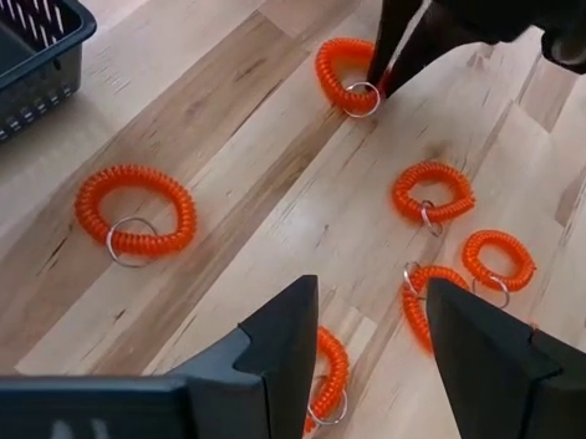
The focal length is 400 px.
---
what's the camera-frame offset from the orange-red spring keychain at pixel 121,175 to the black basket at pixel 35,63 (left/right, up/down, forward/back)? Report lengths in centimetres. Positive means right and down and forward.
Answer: [-0.8, -3.8, -4.7]
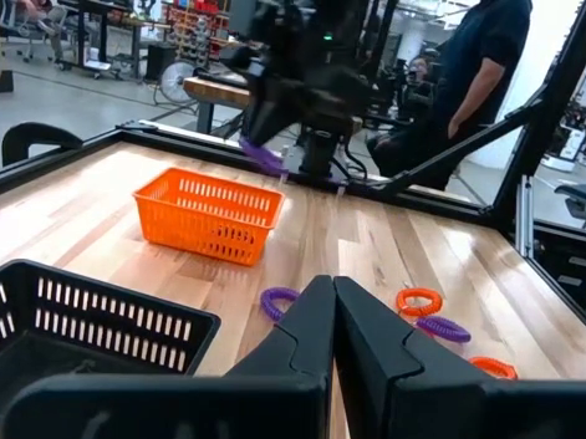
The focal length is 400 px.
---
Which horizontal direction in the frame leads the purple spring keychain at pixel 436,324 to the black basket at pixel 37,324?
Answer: left
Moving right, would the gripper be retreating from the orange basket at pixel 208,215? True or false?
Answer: True.
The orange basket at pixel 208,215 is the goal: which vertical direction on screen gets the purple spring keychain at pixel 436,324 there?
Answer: up
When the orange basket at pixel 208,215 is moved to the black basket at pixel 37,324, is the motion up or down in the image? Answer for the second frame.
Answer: down
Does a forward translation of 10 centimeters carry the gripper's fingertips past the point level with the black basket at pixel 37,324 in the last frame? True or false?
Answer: False.
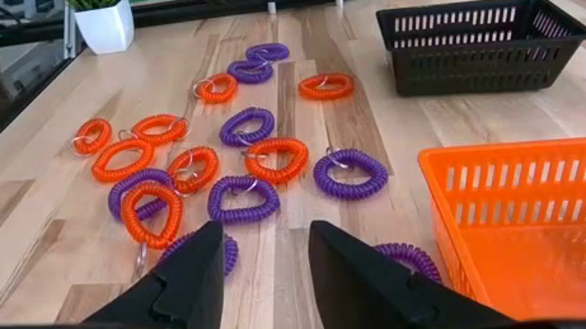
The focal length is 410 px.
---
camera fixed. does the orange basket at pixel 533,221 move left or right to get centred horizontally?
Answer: left
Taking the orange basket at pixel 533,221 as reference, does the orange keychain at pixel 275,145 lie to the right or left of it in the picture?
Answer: left
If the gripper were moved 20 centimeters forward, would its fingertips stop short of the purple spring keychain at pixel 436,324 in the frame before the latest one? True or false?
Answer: True.
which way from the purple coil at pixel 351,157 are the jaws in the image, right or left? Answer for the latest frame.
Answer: left
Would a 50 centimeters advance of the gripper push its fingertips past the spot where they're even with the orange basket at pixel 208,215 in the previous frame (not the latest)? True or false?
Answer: True.
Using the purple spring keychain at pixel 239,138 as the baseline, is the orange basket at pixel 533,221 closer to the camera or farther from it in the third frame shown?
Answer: closer
